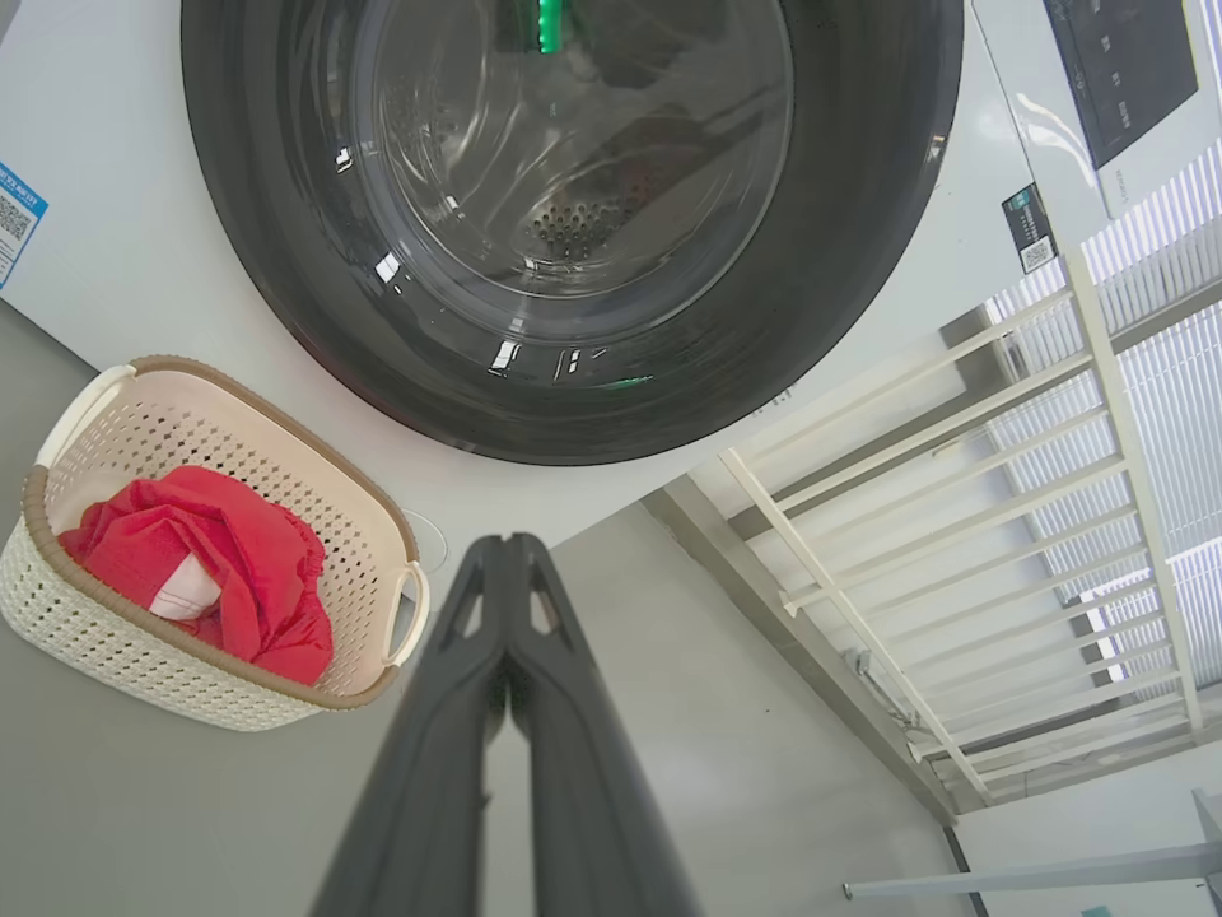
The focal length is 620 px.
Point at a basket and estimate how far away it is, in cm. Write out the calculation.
Location: (164, 415)
Edges: (138, 697), (300, 427)
Apparent span = sqrt((300 - 138)^2 + (697 - 427)^2) = 315 px
True span: about 25.8 cm
Depth = focal length * true span / apparent span = 620 * 25.8 / 315 = 50.8 cm
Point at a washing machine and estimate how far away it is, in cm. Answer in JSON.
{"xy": [539, 231], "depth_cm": 51.2}
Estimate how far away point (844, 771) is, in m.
1.92
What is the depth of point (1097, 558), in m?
1.82
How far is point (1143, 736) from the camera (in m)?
2.28
